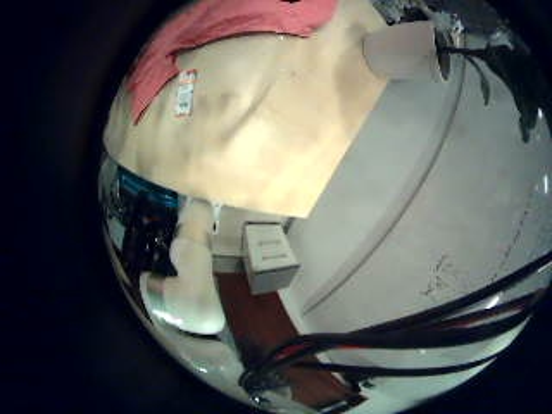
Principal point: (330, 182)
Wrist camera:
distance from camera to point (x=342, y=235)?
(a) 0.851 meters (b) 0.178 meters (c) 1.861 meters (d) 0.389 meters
(a)
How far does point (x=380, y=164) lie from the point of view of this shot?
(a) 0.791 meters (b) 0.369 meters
(a)
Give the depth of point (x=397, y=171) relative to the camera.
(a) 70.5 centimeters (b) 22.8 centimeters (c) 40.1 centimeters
(a)
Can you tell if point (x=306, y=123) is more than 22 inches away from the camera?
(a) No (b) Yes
(a)
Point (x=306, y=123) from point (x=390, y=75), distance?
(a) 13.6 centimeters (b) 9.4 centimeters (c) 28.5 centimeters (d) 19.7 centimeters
(c)
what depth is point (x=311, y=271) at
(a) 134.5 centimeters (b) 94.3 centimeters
(b)
